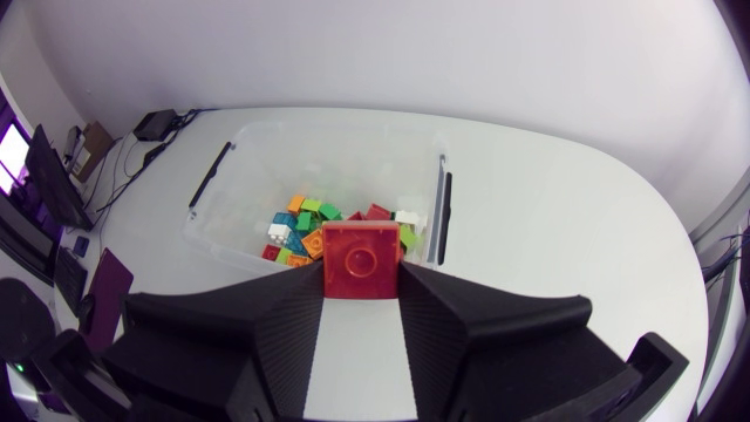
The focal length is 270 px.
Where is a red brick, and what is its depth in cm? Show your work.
Location: (361, 251)
Opposite edges: (322, 259), (402, 259)
Span in pixels = 402 - 322 = 80 px
True span ≈ 3.3 cm
Depth = focal length · true span / span in pixels = 270 · 3.3 / 80 = 11.1 cm
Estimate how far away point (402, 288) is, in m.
0.099
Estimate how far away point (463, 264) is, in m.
0.366
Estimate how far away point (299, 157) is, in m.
0.365
